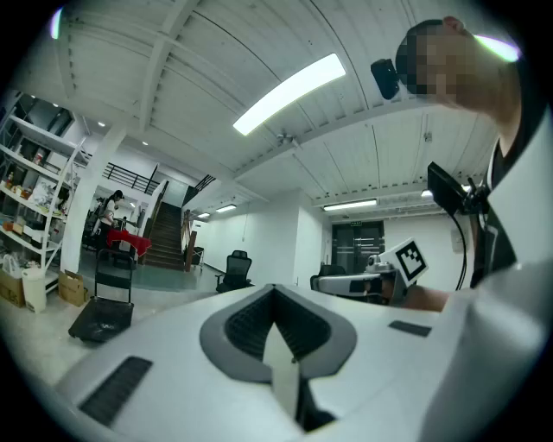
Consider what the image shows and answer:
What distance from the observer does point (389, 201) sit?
9.601 feet

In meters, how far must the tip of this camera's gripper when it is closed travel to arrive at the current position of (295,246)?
2.705

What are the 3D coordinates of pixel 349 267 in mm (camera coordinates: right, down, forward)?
(2637, 1618, 4065)

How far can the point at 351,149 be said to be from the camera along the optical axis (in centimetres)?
171.9

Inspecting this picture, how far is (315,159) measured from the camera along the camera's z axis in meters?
2.095

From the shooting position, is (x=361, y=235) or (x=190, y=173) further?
(x=190, y=173)

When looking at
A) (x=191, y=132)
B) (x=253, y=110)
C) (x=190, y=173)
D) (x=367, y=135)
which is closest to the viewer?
(x=253, y=110)

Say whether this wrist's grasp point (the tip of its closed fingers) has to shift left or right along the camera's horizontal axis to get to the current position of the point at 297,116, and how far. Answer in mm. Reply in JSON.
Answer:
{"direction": "right", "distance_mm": 291}

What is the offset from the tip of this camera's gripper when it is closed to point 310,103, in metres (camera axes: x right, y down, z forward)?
(0.415, -1.434, 1.071)

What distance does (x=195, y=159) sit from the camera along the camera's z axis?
215.4 centimetres

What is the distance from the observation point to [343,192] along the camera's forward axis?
2.989 meters

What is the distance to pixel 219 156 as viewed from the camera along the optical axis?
2.303 m

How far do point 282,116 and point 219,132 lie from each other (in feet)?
3.369

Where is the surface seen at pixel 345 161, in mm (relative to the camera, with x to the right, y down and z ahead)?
(1238, -1040, 1998)

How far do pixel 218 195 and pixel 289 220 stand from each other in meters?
2.326

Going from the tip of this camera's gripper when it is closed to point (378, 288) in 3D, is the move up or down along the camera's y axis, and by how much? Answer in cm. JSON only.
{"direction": "down", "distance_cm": 5.7}

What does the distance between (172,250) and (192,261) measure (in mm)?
818

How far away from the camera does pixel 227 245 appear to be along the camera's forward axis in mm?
4430

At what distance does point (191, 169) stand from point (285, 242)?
6943mm

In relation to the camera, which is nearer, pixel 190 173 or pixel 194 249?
pixel 194 249

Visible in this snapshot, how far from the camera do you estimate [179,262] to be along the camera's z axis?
11.478 ft

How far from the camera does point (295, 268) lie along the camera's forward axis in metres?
2.636

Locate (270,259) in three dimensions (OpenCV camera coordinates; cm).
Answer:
(-10.3, 92.2, 305.7)

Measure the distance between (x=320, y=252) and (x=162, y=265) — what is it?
484.9 centimetres

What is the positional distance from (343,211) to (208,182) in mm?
4979

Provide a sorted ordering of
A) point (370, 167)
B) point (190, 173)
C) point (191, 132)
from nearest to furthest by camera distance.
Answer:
point (191, 132), point (370, 167), point (190, 173)

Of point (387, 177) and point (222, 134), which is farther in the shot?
point (387, 177)
